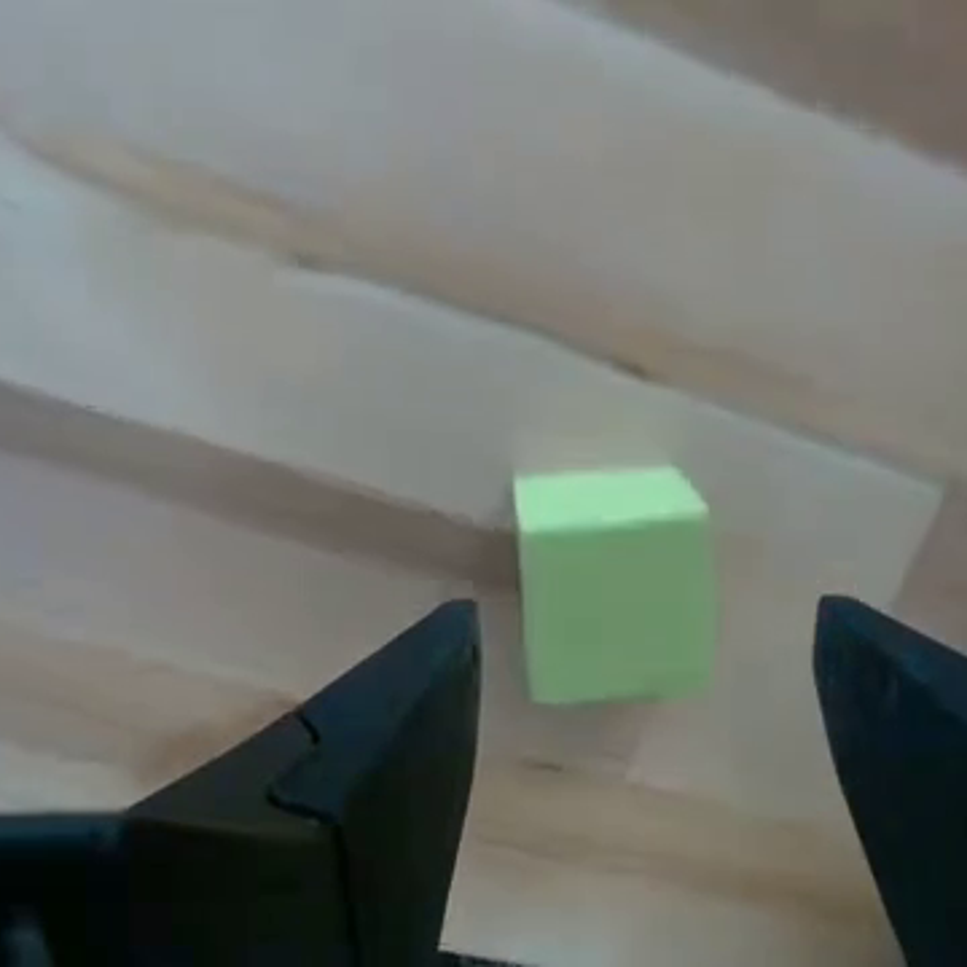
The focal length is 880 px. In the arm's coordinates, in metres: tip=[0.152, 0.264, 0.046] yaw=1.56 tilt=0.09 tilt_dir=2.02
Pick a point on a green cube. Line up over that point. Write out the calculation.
Green cube: pixel (613, 581)
Where the gripper would land: (627, 544)
Offset right in the picture ≈ -0.003 m
Offset up in the picture ≈ -0.006 m
Picture right, in the arm's axes = (cos(yaw), sin(yaw)) = (cos(1.56), sin(1.56)) = (0.011, 1.000)
Picture up, in the arm's axes = (-sin(yaw), cos(yaw)) = (-1.000, 0.011)
Move = offset right × picture right + offset up × picture up = -0.003 × (0.011, 1.000) + (-0.006) × (-1.000, 0.011) = (0.006, -0.003) m
Goal = tip + move = (0.152, 0.264) + (0.006, -0.003) = (0.158, 0.261) m
Distance to move = √(0.006² + (-0.003)²) = 0.007 m
Lined up before the move (within 0.02 m)? 0.007 < 0.02, so yes
